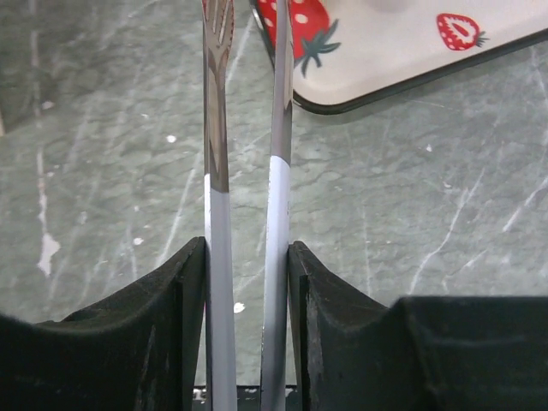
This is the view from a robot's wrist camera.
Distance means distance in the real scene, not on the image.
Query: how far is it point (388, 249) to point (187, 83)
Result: 8.9 inches.
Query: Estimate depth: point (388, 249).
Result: 13.0 inches.
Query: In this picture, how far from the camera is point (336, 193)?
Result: 12.8 inches.
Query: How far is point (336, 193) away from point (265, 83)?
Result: 4.5 inches.
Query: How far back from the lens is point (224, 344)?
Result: 5.2 inches.
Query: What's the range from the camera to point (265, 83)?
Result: 12.5 inches.
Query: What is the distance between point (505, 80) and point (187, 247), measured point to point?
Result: 12.6 inches.
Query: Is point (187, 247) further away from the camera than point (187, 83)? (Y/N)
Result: N.
